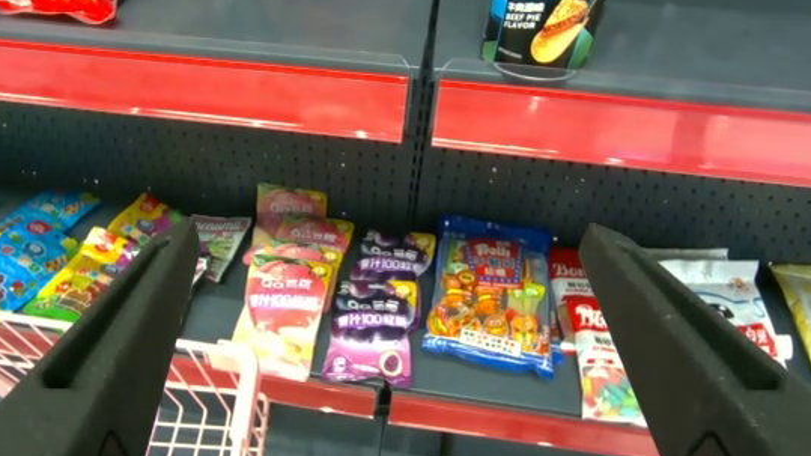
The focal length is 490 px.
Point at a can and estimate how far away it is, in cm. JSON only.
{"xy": [545, 12], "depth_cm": 26.4}
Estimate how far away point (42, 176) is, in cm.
80.3
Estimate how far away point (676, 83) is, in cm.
27.1
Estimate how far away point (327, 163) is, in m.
0.704
